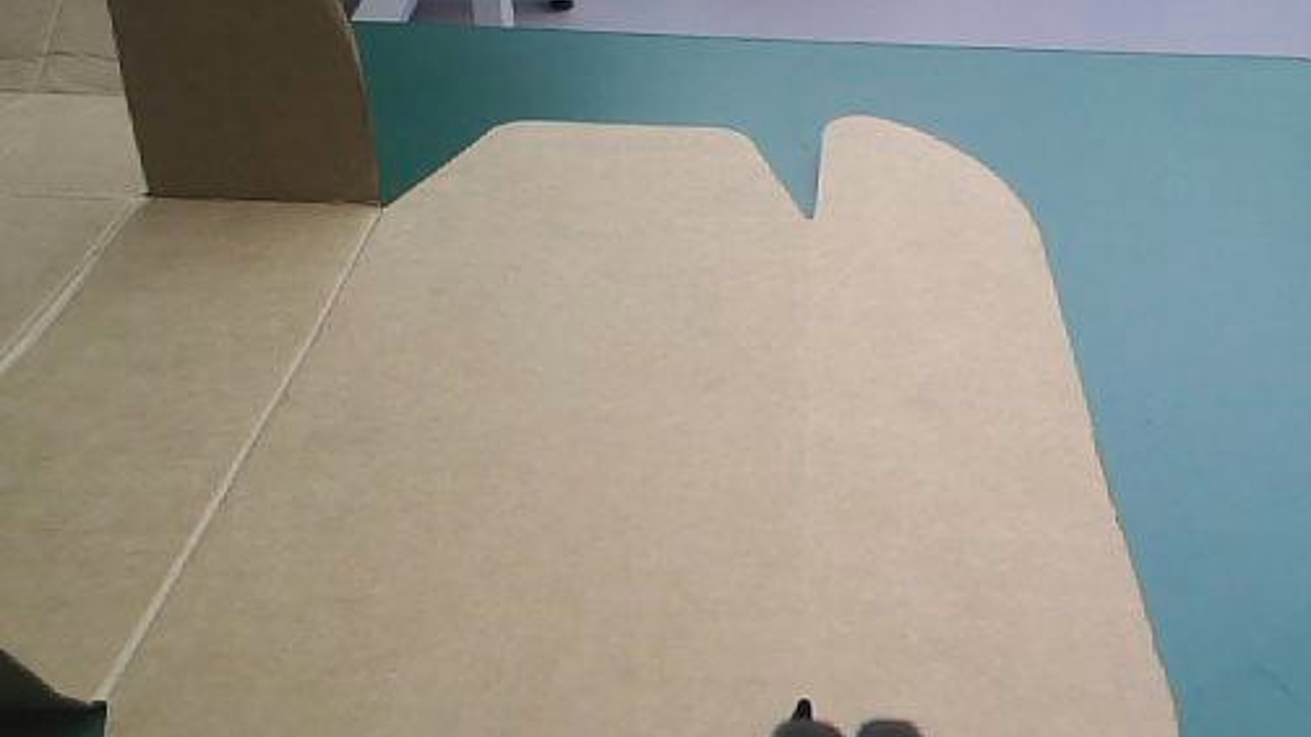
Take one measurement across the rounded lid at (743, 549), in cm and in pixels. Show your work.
Actual span ≈ 29.0 cm
Edge pixels: (132, 663), (1105, 482)
Span in the image = sqrt((1105 - 132)^2 + (663 - 482)^2) = 990 px
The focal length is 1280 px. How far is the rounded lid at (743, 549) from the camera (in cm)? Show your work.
Depth = focal length * actual span / span in the image = 1280 * 29.0 / 990 = 37.5 cm
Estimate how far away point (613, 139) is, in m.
0.603
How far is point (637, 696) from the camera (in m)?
0.343
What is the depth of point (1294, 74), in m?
0.714
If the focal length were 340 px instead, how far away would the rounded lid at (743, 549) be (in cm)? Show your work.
Depth = focal length * actual span / span in the image = 340 * 29.0 / 990 = 10.0 cm
